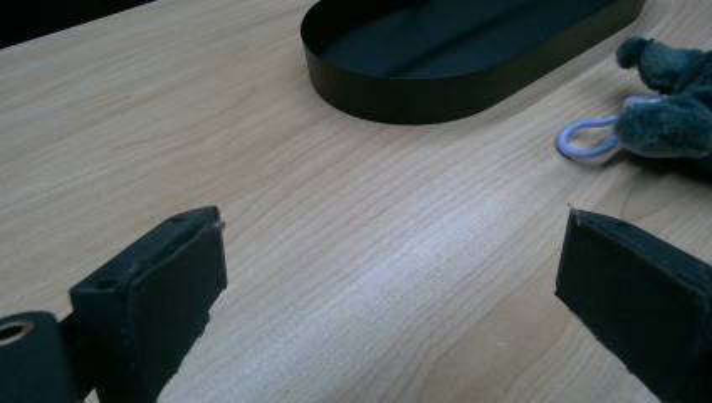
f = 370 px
Q1. How far is the tray wall seen at (437,93) from me, looking through this camera?
A1. about 202 mm

Q2. Estimate the camera's range to the surface at (229,42).
A2. about 309 mm

Q3. Give me the depth of the surface at (442,158).
A3. about 197 mm

